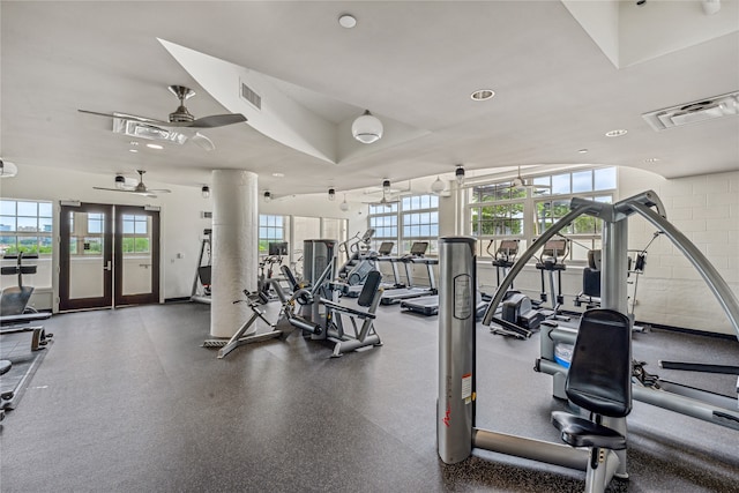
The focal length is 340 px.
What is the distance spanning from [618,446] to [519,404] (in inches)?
66.8

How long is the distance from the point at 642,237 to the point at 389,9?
650 cm

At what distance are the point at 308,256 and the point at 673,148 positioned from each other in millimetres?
5129

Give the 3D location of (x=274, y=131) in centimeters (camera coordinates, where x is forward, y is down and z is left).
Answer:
(381, -131, 108)

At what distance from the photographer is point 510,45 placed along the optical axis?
77.9 inches

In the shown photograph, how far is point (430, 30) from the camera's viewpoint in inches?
73.0

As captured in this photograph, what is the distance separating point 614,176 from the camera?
6535 millimetres

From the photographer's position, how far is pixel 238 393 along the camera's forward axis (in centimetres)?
327

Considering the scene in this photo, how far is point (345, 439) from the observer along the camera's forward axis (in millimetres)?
2486

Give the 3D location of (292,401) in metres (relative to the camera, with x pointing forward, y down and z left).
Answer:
(3.09, 1.43, 0.71)

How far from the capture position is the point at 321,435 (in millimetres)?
2533

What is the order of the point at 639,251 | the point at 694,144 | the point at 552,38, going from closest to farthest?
the point at 552,38
the point at 694,144
the point at 639,251

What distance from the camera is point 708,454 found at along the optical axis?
232cm

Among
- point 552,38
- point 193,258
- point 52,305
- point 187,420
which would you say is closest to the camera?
point 552,38

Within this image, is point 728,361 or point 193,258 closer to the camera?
point 728,361

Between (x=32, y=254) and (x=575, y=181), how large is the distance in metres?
10.7

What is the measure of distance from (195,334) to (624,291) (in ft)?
18.2

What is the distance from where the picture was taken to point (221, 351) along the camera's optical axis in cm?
439

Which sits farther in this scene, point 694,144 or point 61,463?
point 694,144

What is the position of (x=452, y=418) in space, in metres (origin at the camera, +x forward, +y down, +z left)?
(2.21, 1.13, -0.54)

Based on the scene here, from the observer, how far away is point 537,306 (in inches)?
265

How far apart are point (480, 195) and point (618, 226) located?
7344 millimetres

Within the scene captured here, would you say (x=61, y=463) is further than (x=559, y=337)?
No
